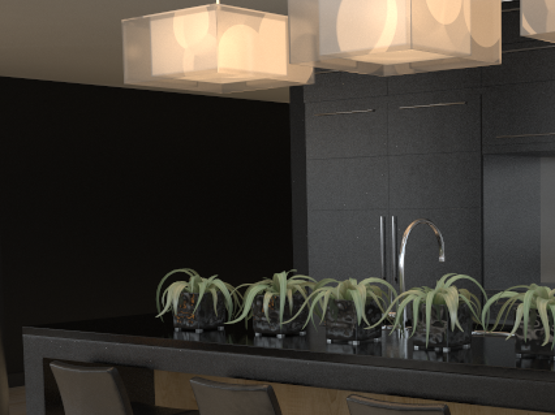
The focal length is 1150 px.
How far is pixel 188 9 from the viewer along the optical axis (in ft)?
14.8

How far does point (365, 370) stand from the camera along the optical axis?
11.7ft

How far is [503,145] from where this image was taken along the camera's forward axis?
22.4ft

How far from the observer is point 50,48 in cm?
879

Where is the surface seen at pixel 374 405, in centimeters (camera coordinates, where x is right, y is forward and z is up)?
(29, 338, -59)

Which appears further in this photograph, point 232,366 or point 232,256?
point 232,256

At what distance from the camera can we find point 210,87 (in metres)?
5.13

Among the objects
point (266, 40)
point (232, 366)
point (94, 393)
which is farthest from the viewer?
point (266, 40)

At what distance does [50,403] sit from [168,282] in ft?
23.0

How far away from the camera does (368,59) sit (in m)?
4.28

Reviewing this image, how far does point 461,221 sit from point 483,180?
292 millimetres

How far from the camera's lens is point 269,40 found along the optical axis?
182 inches

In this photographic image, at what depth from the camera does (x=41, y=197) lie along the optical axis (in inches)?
421

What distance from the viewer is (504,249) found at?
709 centimetres

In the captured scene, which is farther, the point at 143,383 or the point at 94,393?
the point at 143,383

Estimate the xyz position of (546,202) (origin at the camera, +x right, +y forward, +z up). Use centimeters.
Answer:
(174, 739, 4)

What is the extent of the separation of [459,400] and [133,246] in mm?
8349

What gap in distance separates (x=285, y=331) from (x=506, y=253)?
323 cm

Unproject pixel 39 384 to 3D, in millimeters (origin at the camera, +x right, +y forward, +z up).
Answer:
(-962, 4728, -723)

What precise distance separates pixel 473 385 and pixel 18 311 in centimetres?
775

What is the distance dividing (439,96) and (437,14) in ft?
10.7

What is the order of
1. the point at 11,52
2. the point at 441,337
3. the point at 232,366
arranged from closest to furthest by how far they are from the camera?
1. the point at 441,337
2. the point at 232,366
3. the point at 11,52

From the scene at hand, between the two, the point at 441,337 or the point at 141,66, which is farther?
the point at 141,66
